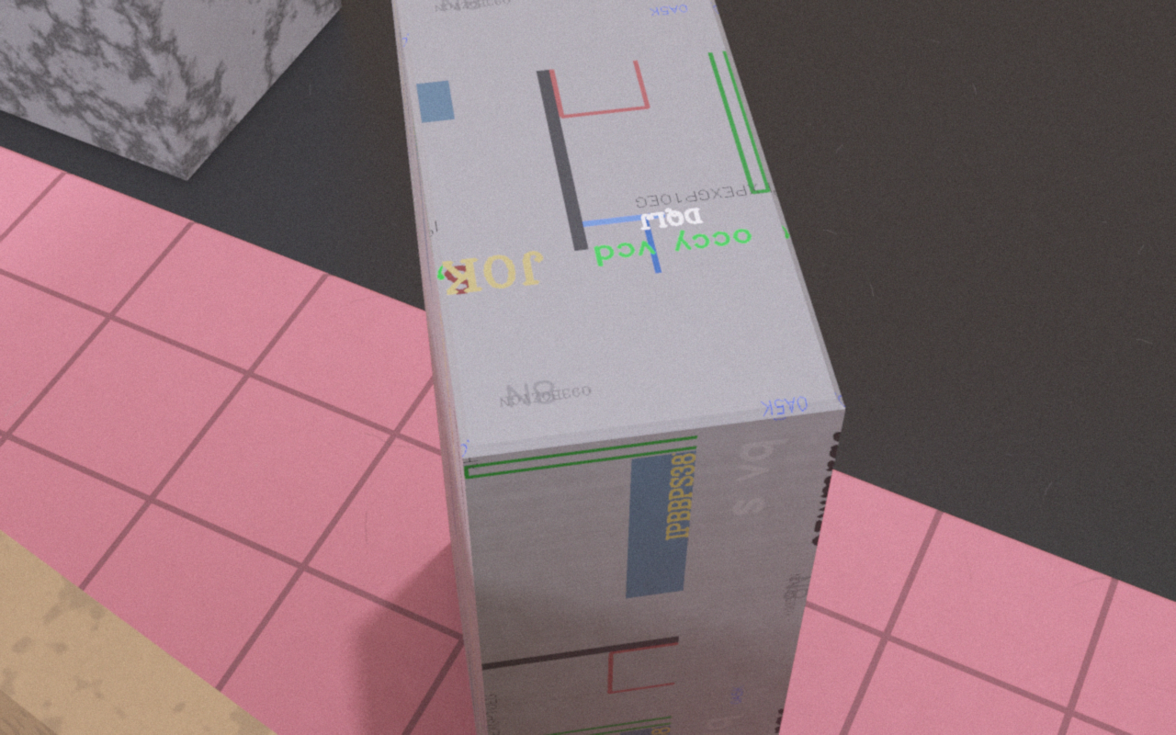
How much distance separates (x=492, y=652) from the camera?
0.19 m

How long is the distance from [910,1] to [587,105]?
1.57 m

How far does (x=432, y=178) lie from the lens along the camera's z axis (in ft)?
0.61

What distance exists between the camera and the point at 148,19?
1.39m

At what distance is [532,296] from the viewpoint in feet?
0.57

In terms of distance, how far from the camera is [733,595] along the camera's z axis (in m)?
0.19

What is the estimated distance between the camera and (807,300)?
0.18m

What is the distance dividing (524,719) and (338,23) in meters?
1.53

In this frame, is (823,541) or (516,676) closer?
(516,676)

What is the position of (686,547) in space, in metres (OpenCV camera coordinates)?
(0.011, 0.019, 0.183)

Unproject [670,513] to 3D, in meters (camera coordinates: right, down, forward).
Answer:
(0.009, 0.015, 0.177)

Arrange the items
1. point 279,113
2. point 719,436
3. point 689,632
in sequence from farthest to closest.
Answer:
point 279,113
point 689,632
point 719,436

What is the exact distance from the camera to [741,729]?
0.722 ft

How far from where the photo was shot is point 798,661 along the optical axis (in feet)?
1.10

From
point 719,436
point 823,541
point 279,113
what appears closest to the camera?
point 719,436

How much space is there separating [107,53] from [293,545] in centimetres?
118.6

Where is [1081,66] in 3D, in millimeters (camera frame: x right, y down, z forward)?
(473, -288, 1636)

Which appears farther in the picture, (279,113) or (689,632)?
(279,113)

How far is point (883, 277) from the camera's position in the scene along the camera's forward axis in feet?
4.82

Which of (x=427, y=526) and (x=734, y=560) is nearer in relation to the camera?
(x=734, y=560)

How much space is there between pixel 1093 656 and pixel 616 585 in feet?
0.59

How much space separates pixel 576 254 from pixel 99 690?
67 mm

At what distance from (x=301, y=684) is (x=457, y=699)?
3.1 centimetres
